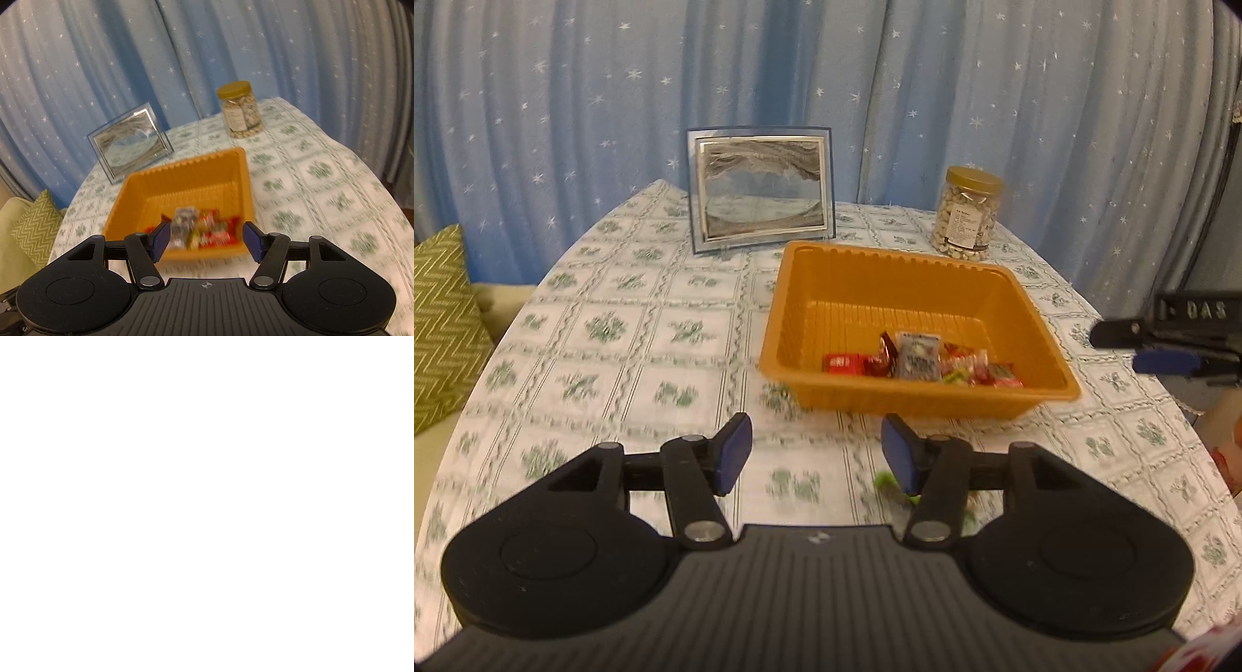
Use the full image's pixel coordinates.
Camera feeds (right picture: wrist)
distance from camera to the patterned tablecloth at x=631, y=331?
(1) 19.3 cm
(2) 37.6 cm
2
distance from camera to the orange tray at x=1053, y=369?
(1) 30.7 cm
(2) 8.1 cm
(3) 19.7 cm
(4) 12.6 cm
1
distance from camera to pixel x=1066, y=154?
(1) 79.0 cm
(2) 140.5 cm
1
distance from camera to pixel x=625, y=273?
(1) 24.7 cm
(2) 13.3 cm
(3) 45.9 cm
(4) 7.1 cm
3
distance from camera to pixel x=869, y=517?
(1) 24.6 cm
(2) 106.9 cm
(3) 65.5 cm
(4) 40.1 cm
1
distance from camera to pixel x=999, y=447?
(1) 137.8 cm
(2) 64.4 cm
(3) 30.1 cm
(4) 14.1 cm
3
